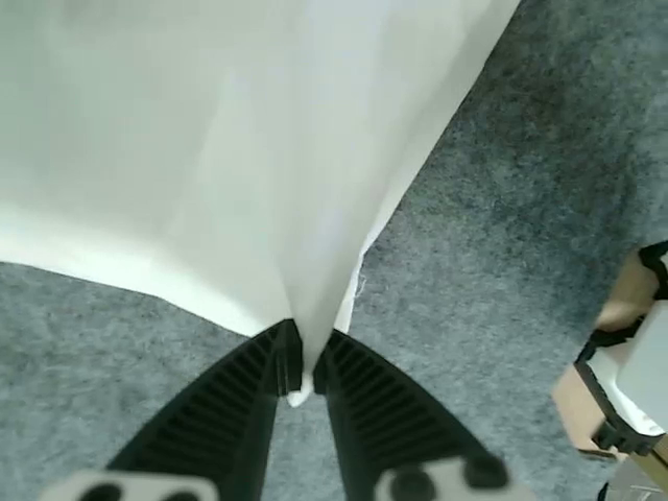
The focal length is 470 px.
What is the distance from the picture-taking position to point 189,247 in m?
0.145

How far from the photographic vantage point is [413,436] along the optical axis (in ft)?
0.290

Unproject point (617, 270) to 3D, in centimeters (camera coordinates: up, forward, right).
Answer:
(-0.8, 19.5, 11.7)

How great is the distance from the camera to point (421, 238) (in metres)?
0.171

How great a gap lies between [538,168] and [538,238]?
0.092 ft

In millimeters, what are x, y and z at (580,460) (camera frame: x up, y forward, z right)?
(-112, 251, 132)

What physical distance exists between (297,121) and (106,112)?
53 millimetres

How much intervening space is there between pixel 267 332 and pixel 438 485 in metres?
0.062

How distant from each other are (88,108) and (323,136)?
0.214ft

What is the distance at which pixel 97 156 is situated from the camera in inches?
5.34

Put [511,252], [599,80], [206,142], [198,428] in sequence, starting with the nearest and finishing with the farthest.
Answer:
1. [198,428]
2. [206,142]
3. [599,80]
4. [511,252]

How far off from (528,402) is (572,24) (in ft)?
0.512

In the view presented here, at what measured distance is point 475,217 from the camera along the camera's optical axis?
0.173m

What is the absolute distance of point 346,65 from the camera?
0.134 m

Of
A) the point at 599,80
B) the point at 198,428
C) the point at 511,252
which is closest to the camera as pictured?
the point at 198,428

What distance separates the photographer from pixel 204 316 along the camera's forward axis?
0.164 m

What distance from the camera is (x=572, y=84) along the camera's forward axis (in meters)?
0.159

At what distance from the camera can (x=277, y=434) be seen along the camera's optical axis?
19.7 centimetres

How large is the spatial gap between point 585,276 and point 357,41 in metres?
0.132

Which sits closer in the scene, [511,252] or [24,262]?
[24,262]

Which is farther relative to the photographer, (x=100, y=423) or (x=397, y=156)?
(x=100, y=423)

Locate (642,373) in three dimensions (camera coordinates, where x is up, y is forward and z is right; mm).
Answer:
(-49, 191, 125)

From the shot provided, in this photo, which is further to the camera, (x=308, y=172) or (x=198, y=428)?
(x=308, y=172)
